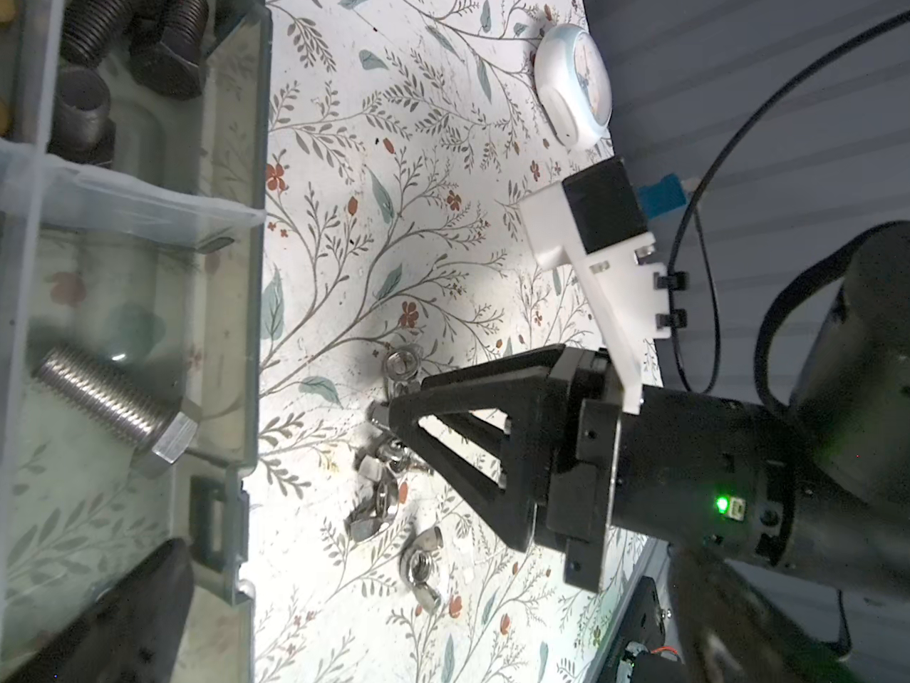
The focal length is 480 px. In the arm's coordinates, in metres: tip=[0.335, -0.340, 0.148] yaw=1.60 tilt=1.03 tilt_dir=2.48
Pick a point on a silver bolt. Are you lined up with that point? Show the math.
Silver bolt: at (155, 428)
Where the gripper would land if lowered vertically: (209, 513)
Offset right in the picture ≈ -0.015 m
Offset up in the picture ≈ 0.024 m
Picture right, in the arm's axes = (cos(yaw), sin(yaw)) = (cos(1.60), sin(1.60)) = (-0.029, 1.000)
Picture up, in the arm's axes = (-sin(yaw), cos(yaw)) = (-1.000, -0.029)
Move = offset right × picture right + offset up × picture up = -0.015 × (-0.029, 1.000) + 0.024 × (-1.000, -0.029) = (-0.024, -0.016) m
Target = tip + move = (0.335, -0.340) + (-0.024, -0.016) = (0.311, -0.356) m
Distance to move = √((-0.024)² + (-0.016)²) = 0.029 m
Lined up (within 0.02 m)? 0.029 ≥ 0.02, so no
